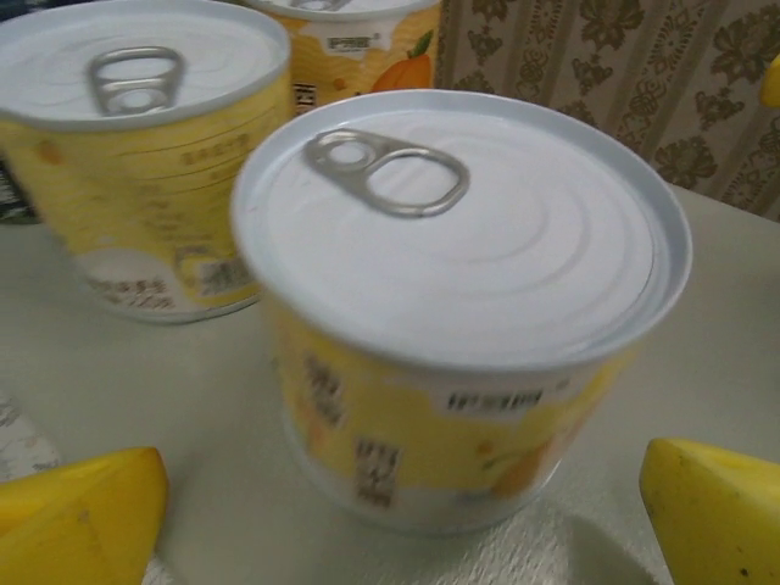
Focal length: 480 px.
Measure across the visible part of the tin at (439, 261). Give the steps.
True size ≈ 9.5 cm
Edge pixels: (298, 458), (548, 110)
Apparent size = √((548 − 298)² + (458 − 110)²) = 428 px
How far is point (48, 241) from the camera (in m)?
0.155
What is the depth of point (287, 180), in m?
0.082
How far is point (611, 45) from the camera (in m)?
0.533
